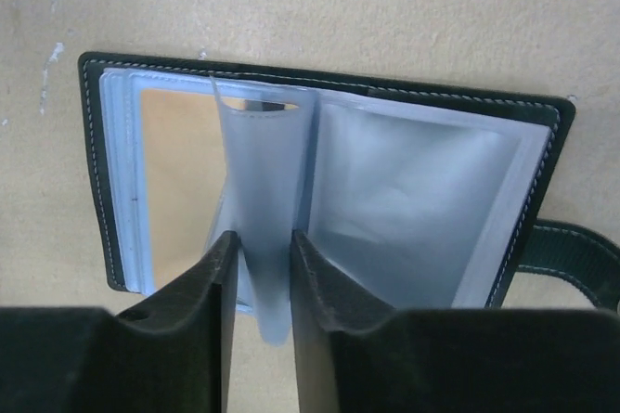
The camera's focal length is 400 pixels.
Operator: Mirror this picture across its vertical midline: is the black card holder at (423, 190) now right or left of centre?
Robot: Left.
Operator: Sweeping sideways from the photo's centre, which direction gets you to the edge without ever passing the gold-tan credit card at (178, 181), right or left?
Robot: Right.
